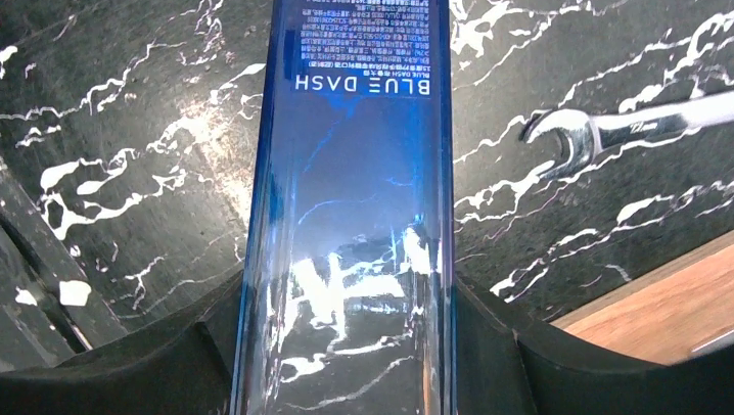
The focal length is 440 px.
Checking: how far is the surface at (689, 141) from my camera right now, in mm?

~291 mm.

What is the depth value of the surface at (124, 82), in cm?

~24.5 cm.

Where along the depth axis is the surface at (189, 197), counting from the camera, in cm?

~26.6 cm.

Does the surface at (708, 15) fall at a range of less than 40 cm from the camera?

Yes.

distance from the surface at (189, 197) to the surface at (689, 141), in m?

~0.320 m.

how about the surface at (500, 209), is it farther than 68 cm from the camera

No.

